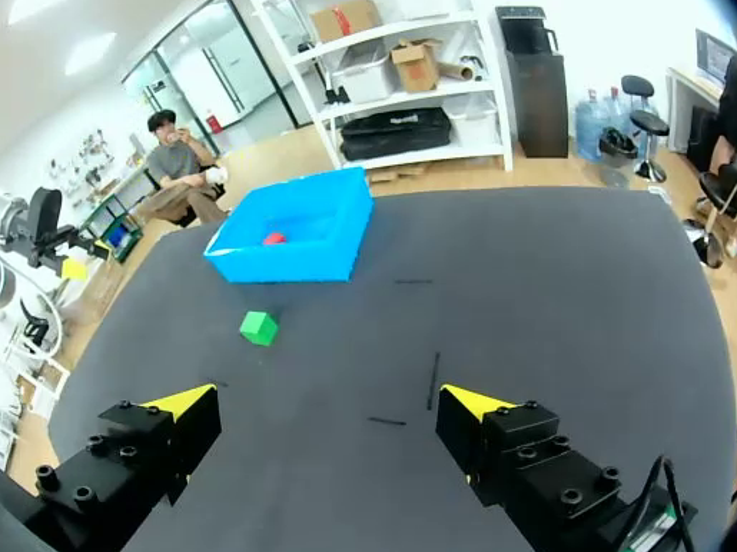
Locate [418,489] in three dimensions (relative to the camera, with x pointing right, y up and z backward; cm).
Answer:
(4.5, -17.3, -20.0)

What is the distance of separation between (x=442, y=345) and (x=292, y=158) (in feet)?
9.366

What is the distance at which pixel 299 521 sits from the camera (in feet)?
0.653

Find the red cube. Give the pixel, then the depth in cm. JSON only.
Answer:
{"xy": [272, 236], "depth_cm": 44.9}

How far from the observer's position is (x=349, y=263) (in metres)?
0.386

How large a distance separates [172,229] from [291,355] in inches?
128.09

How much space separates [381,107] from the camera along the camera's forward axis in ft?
6.223

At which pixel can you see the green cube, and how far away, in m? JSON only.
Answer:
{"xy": [258, 328], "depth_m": 0.338}

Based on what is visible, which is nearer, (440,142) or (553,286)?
(553,286)

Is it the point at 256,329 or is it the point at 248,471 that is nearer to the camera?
the point at 248,471

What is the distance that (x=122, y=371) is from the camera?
401 mm

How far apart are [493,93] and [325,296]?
184.4 centimetres

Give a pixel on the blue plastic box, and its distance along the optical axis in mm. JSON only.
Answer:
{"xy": [319, 253], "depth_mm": 349}

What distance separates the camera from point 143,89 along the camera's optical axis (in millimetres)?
2729

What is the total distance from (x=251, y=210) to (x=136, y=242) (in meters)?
3.842

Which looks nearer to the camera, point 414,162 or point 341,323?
point 341,323

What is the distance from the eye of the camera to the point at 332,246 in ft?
1.116

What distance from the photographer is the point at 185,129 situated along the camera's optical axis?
1.650 metres

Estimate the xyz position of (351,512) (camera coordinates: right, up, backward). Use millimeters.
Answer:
(-9, -199, -198)

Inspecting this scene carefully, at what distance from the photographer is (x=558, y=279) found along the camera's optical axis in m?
0.290
